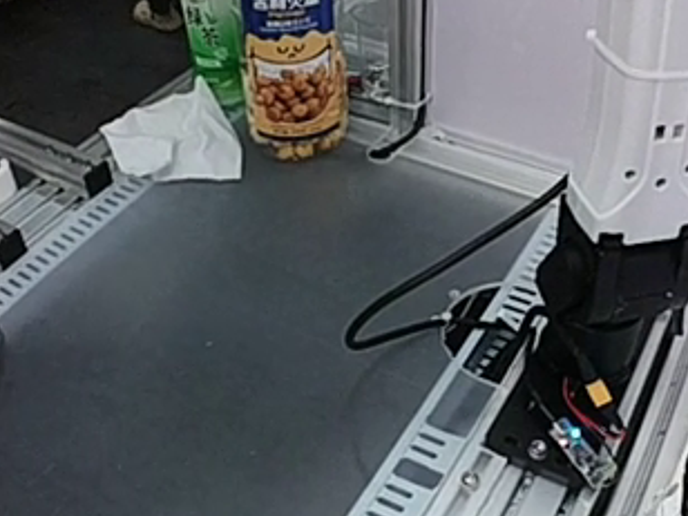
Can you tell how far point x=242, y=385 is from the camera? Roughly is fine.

52 cm or so.

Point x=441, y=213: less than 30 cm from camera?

no

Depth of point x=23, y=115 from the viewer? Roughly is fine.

That's 233 cm.

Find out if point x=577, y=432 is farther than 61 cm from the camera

no

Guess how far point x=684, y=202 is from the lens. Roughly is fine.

Depth: 37 cm.

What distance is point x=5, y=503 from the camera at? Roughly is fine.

Its depth is about 45 cm.

